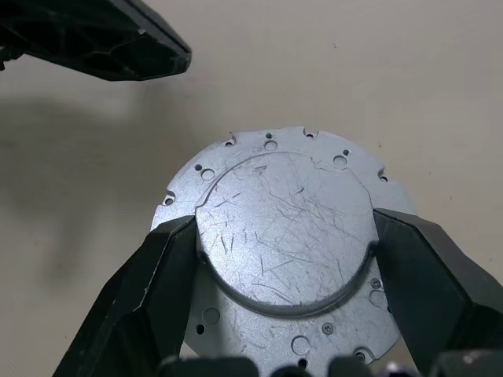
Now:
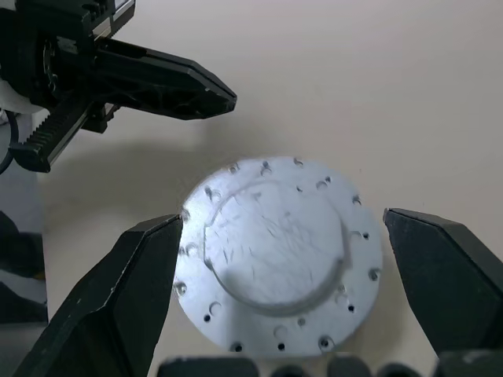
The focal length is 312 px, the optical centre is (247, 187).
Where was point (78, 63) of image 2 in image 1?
out of view
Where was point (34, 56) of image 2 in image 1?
out of view
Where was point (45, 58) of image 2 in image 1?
out of view
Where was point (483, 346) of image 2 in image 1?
on the gripper
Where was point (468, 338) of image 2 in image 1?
on the gripper
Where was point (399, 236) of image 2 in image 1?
on the gripper
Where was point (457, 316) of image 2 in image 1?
on the gripper
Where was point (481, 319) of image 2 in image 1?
on the gripper
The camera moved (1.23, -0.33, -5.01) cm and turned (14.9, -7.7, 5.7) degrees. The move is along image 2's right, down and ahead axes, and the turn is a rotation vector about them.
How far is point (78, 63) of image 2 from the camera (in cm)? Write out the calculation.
Match in image 1: out of view, so can't triangulate
Depth ≈ 14.4 cm
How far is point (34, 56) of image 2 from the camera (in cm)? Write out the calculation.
Match in image 1: out of view, so can't triangulate
Depth ≈ 13.5 cm
